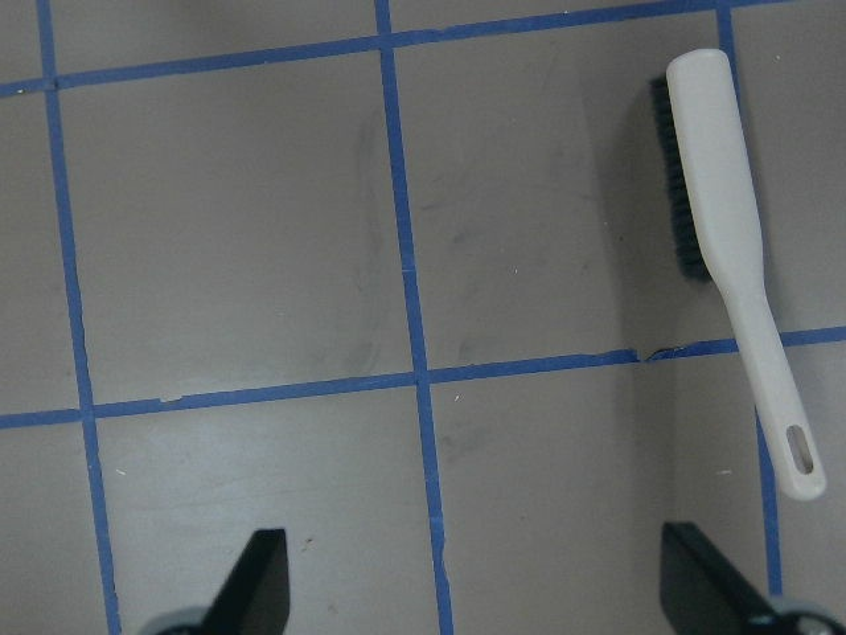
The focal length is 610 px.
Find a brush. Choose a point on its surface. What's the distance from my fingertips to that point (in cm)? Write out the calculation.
Where the fingertips would meet: pixel (472, 543), depth ≈ 16.0 cm
Brush: pixel (697, 115), depth ≈ 37.8 cm
Ahead = object depth - fingertip depth = 37.8 - 16.0 = 21.8 cm
Right of the fingertips ≈ 15.4 cm
Down from the fingertips ≈ -18.2 cm
Distance = √(ahead² + right² + down²) = √(21.8² + 15.4² + (-18.2)²) = 32.3 cm
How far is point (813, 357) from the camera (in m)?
0.431
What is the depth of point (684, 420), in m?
0.435
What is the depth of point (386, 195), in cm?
43.5
